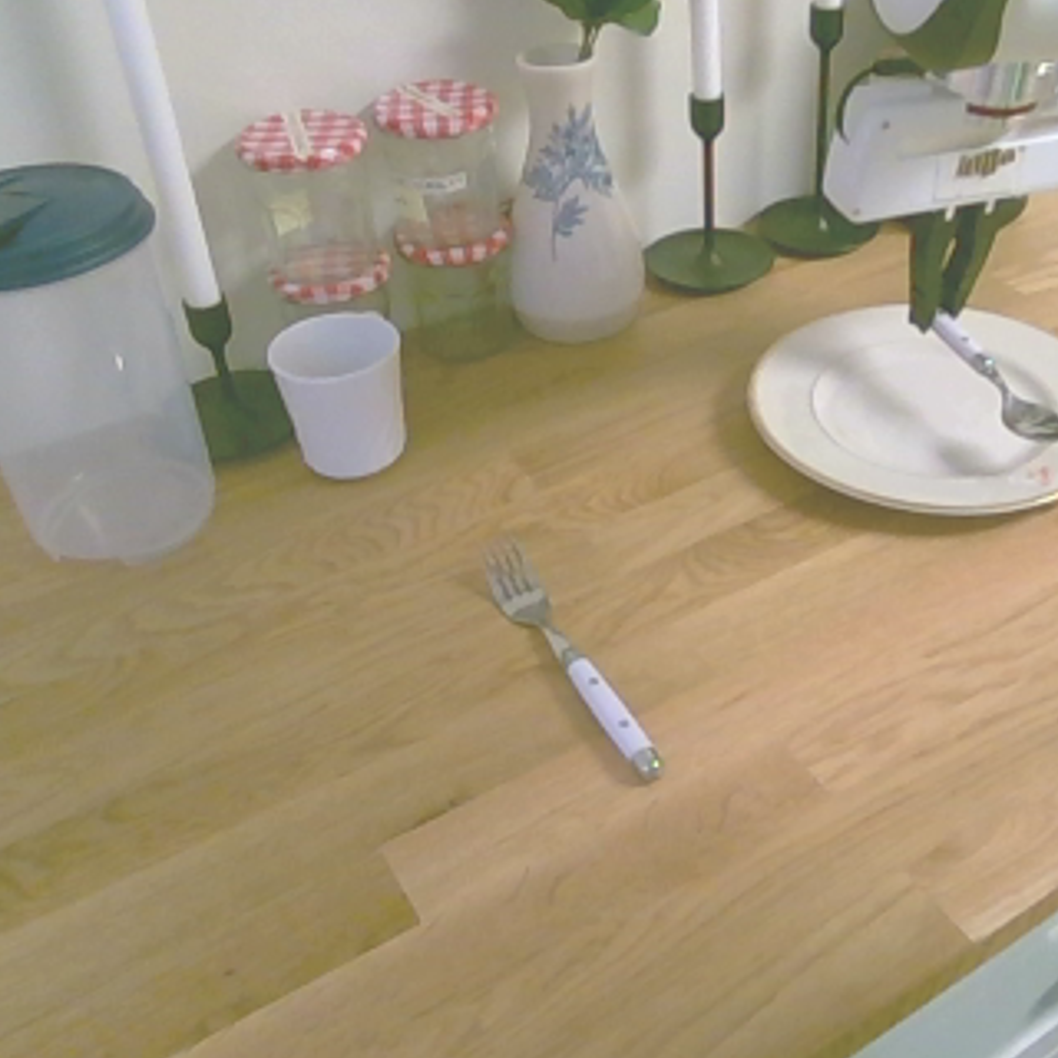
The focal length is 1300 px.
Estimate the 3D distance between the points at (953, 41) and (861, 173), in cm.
15.8
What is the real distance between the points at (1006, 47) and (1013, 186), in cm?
20.4
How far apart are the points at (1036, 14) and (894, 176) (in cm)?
17.6
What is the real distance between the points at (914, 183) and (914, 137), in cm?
3.0
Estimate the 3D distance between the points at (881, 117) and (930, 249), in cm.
12.0
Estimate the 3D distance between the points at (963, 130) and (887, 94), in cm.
6.0
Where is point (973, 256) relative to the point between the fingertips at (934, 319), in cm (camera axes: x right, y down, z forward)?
2.0, -3.8, -3.6
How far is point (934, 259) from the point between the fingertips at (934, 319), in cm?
6.0
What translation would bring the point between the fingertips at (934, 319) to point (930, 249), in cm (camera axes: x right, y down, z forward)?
-1.2, -3.9, -5.1
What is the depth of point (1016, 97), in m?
0.76
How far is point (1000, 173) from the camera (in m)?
0.82
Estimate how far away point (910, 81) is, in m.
0.77
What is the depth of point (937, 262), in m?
0.85
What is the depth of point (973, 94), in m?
0.76
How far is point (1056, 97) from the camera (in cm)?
79.1
